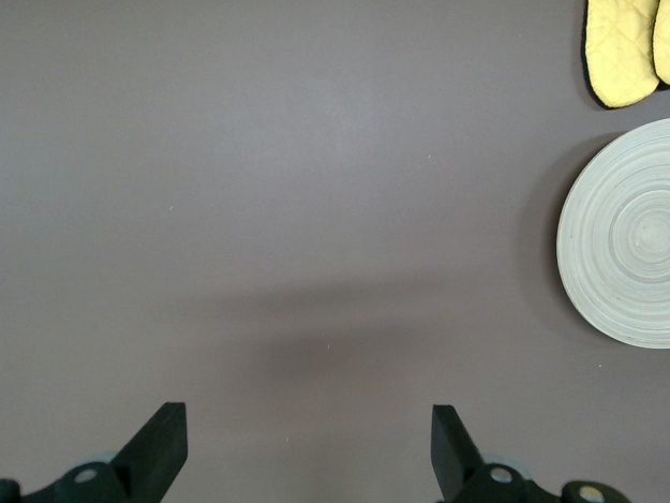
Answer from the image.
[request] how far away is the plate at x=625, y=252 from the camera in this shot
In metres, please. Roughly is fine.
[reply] approximately 0.54m
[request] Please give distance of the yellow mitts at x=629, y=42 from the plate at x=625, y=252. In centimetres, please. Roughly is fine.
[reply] approximately 26cm
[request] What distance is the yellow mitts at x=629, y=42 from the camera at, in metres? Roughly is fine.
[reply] approximately 0.52m
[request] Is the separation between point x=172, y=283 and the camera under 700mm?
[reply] yes
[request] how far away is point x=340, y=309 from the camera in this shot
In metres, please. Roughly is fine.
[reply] approximately 0.57m
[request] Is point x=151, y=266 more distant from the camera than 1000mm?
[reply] no
